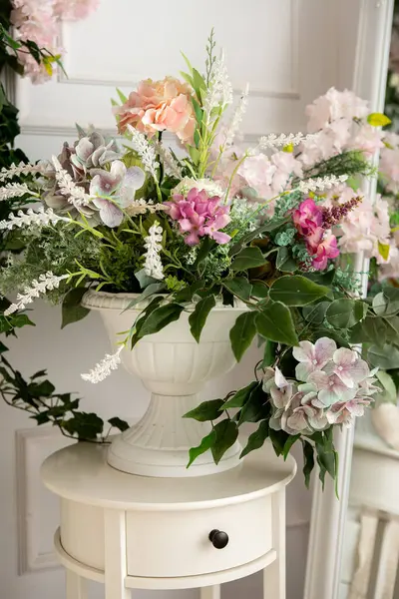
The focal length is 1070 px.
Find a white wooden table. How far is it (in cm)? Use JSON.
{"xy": [168, 525], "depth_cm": 158.2}
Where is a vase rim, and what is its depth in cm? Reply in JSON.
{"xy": [126, 298], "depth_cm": 160.5}
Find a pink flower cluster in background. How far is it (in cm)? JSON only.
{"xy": [319, 388], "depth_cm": 150.8}
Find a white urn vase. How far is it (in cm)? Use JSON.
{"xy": [168, 388], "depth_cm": 169.9}
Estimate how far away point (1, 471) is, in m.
2.07
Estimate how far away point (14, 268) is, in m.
1.69
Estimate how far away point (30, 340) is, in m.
2.08
